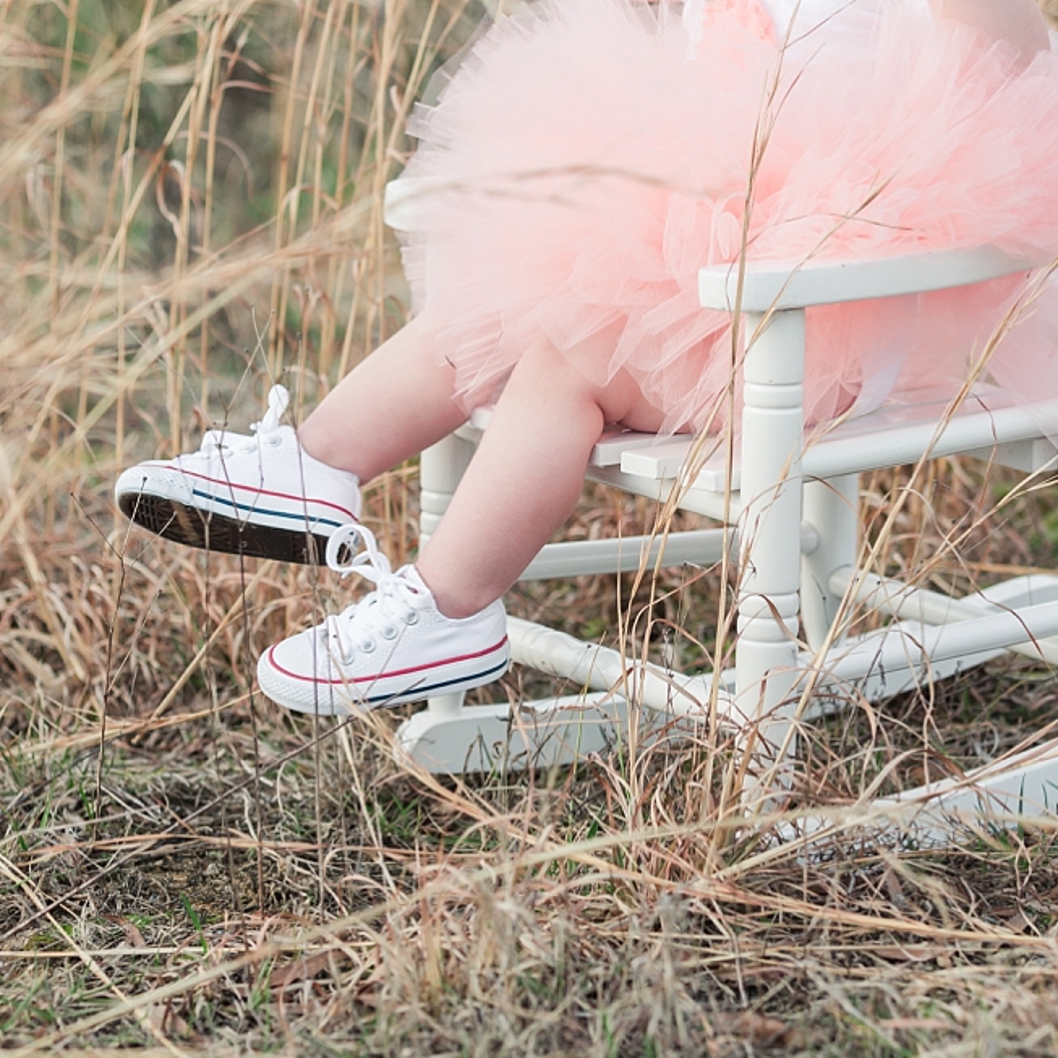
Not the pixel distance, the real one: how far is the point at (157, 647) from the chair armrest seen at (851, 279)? Looks like 0.55 m.
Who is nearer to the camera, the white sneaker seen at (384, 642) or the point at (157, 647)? The white sneaker seen at (384, 642), I think.
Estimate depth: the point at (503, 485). 1.30 m or so.
